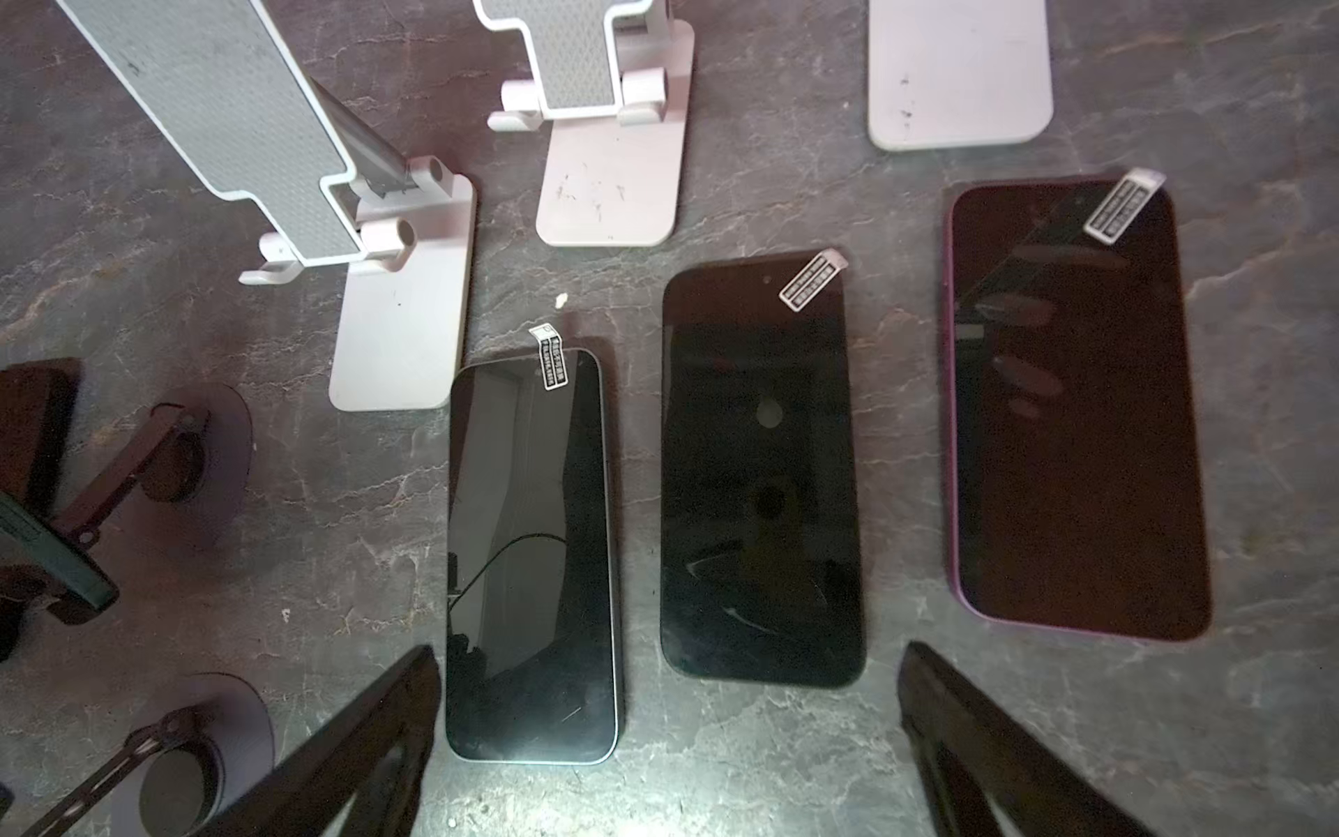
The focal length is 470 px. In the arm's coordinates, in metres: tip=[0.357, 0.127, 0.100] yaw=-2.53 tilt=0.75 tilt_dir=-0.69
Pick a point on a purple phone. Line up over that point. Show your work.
Purple phone: pixel (1076, 501)
Going straight down, the gripper lands at: (710, 611)
Error right in the picture ≈ 0.122 m
Error up in the picture ≈ 0.034 m
Picture right, in the arm's axes = (cos(yaw), sin(yaw)) = (cos(-2.53), sin(-2.53)) = (-0.819, -0.574)
Picture up, in the arm's axes = (-sin(yaw), cos(yaw)) = (0.574, -0.819)
Move = error right × picture right + error up × picture up = 0.122 × (-0.819, -0.574) + 0.034 × (0.574, -0.819) = (-0.080, -0.098) m
New position = tip + move = (0.357, 0.127) + (-0.080, -0.098) = (0.277, 0.029) m
Distance to move = √((-0.080)² + (-0.098)²) = 0.127 m
Lined up before the move (within 0.02 m)? 0.127 ≥ 0.02, so no
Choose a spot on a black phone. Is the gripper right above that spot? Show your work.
Black phone: pixel (760, 521)
Going straight down, the gripper lands at: (710, 611)
Error right in the picture ≈ 0.020 m
Error up in the picture ≈ 0.030 m
Picture right, in the arm's axes = (cos(yaw), sin(yaw)) = (cos(-2.53), sin(-2.53)) = (-0.819, -0.574)
Picture up, in the arm's axes = (-sin(yaw), cos(yaw)) = (0.574, -0.819)
Move = error right × picture right + error up × picture up = 0.020 × (-0.819, -0.574) + 0.030 × (0.574, -0.819) = (0.001, -0.036) m
New position = tip + move = (0.357, 0.127) + (0.001, -0.036) = (0.358, 0.091) m
Distance to move = √(0.001² + (-0.036)²) = 0.036 m
Lined up (within 0.02 m)? 0.036 ≥ 0.02, so no
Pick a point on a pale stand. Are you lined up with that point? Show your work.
Pale stand: pixel (611, 54)
Going straight down, the gripper lands at: (710, 611)
Error right in the picture ≈ -0.021 m
Error up in the picture ≈ 0.181 m
Picture right, in the arm's axes = (cos(yaw), sin(yaw)) = (cos(-2.53), sin(-2.53)) = (-0.819, -0.574)
Picture up, in the arm's axes = (-sin(yaw), cos(yaw)) = (0.574, -0.819)
Move = error right × picture right + error up × picture up = -0.021 × (-0.819, -0.574) + 0.181 × (0.574, -0.819) = (0.121, -0.136) m
New position = tip + move = (0.357, 0.127) + (0.121, -0.136) = (0.478, -0.009) m
Distance to move = √(0.121² + (-0.136)²) = 0.182 m
Lined up (within 0.02 m)? 0.182 ≥ 0.02, so no
